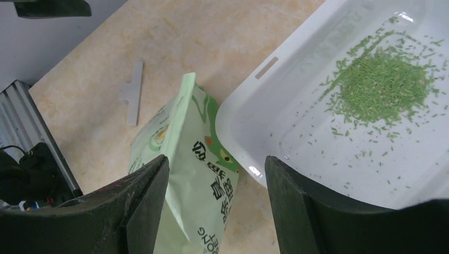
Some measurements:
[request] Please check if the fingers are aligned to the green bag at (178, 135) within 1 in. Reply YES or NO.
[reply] NO
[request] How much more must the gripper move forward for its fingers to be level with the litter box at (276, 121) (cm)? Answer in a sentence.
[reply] Counting only the direction the gripper points, the litter box at (276, 121) is ahead of the jaw tips by 19.5 cm.
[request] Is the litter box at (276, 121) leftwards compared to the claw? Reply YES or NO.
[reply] NO
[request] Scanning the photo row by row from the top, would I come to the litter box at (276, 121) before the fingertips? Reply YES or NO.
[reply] YES.
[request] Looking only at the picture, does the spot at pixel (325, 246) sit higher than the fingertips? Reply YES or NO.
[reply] NO.
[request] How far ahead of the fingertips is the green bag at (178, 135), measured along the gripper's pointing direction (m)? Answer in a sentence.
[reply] Ignoring sideways offset, the green bag at (178, 135) is ahead of the fingertips along the gripper's pointing direction by 0.056 m.
